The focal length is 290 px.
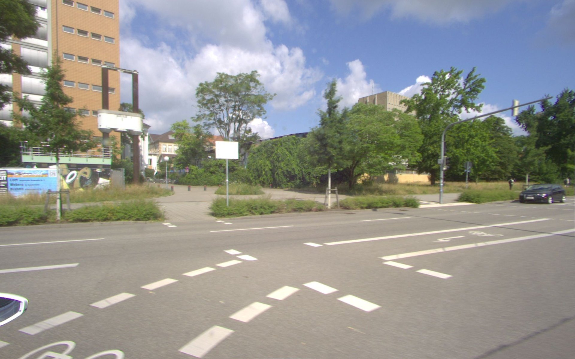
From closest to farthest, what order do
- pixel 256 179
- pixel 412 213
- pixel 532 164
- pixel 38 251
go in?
pixel 38 251, pixel 412 213, pixel 532 164, pixel 256 179

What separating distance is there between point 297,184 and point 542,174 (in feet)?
160

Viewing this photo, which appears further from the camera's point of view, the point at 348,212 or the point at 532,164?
the point at 532,164

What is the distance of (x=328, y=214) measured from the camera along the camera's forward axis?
49.3 ft

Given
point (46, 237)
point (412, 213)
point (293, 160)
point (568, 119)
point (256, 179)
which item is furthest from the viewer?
point (568, 119)

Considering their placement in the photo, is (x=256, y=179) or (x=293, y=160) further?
(x=256, y=179)

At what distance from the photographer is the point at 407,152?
2272 cm

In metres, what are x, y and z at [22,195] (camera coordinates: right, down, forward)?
(-14.66, 0.56, 16.25)

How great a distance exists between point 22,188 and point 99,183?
3990 mm

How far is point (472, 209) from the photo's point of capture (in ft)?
56.9

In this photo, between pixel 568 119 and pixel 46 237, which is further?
pixel 568 119

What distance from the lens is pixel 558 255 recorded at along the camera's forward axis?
245 inches

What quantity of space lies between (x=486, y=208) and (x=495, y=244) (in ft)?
42.4

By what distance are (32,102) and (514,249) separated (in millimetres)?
15484

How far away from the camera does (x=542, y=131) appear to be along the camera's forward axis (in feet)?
189

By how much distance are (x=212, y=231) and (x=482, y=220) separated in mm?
10839

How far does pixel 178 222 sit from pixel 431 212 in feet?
41.4

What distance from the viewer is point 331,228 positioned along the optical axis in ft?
32.8

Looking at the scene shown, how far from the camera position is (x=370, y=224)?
11238 millimetres

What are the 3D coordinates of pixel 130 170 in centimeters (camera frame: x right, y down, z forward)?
(-1650, -142, 3076)

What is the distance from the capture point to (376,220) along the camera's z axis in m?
12.5

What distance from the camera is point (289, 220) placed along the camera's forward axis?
41.1 feet

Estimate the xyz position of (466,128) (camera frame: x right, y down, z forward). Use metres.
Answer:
(19.67, -5.93, 32.31)
